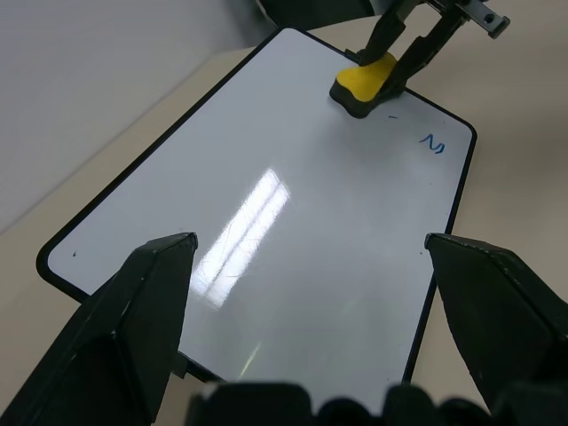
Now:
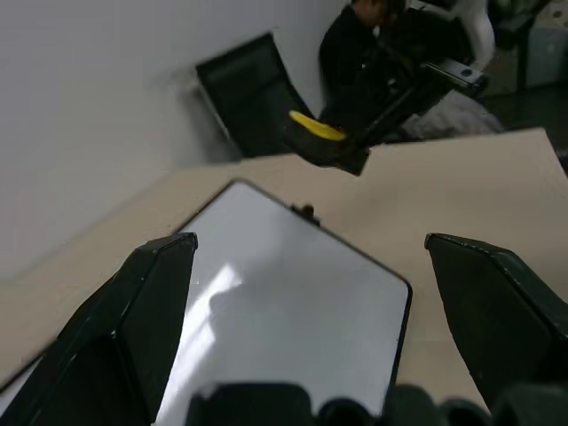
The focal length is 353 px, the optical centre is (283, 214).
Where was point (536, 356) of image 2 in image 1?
on the gripper
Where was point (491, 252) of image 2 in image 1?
on the gripper
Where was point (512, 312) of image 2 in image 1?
on the gripper
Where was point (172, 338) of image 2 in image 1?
on the gripper
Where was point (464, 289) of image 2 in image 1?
on the gripper
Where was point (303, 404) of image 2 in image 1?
on the gripper
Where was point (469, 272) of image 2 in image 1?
on the gripper
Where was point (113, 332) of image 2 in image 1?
on the gripper
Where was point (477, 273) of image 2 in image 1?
on the gripper
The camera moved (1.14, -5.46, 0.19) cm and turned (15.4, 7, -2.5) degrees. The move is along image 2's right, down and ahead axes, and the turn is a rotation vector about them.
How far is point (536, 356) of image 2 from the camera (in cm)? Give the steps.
Match in image 1: it moves with the camera, so can't triangulate
Depth ≈ 6.1 cm
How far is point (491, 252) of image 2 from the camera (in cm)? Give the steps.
Match in image 1: it moves with the camera, so can't triangulate
Depth ≈ 7.6 cm
